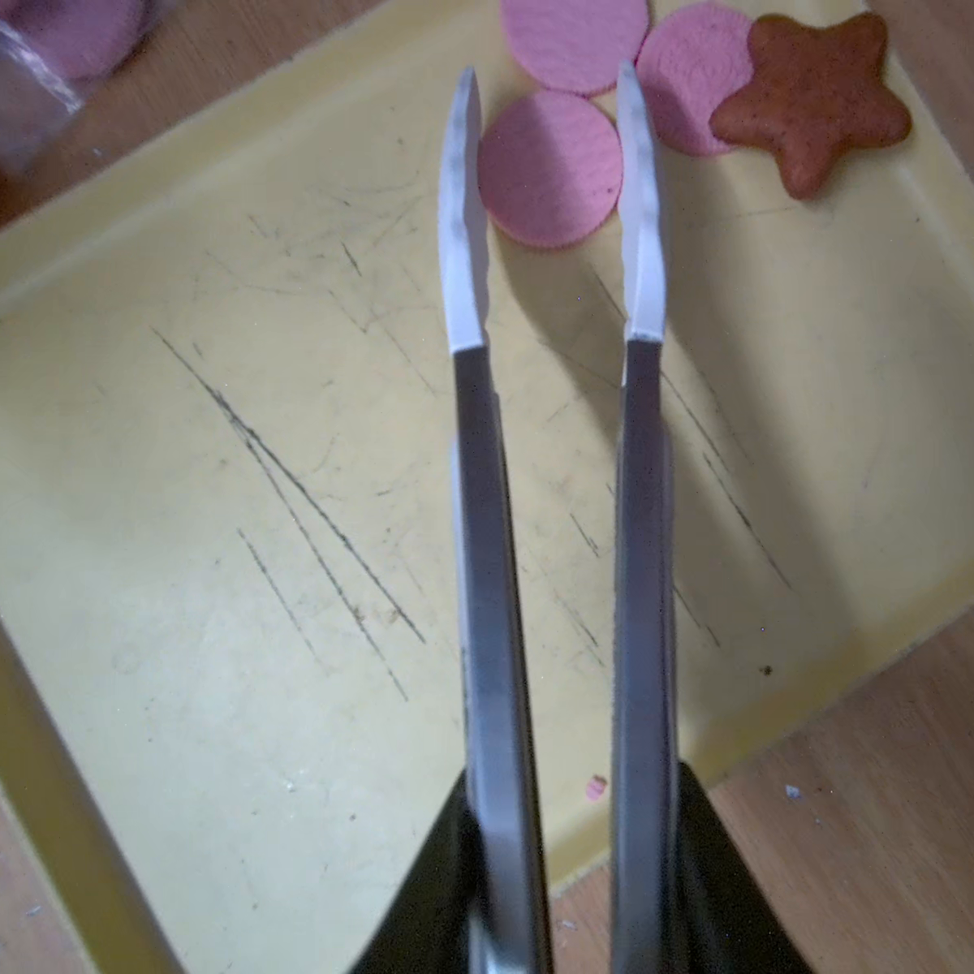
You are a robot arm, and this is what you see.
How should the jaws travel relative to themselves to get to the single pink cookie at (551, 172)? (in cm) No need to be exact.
It needs 0 centimetres left, 9 centimetres up and 12 centimetres forward.
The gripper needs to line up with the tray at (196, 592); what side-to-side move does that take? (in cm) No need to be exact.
Probably 11 centimetres left.
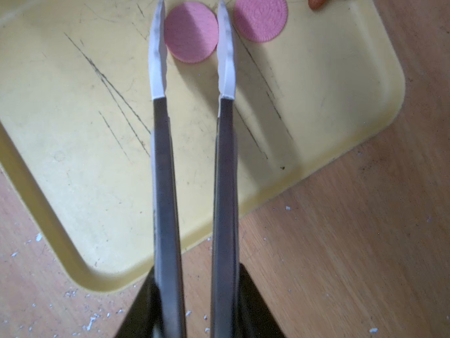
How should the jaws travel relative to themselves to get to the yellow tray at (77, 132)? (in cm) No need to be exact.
It needs 9 centimetres left, 2 centimetres up and 10 centimetres forward.
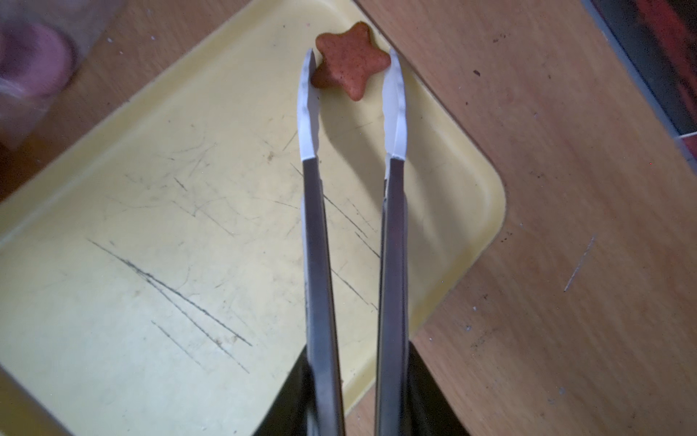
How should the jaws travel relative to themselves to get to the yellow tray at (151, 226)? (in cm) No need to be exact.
It needs 13 centimetres left, 1 centimetre up and 7 centimetres forward.
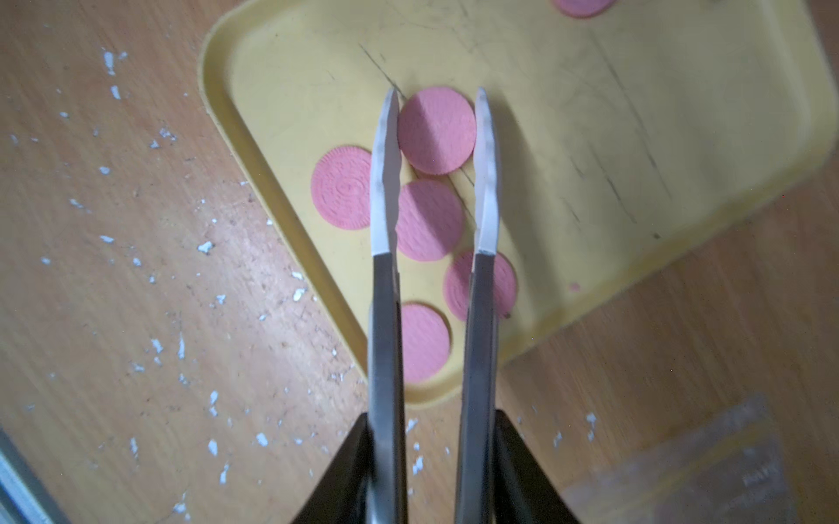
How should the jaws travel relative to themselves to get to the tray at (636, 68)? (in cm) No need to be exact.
It needs 12 centimetres right, 10 centimetres up and 13 centimetres forward.
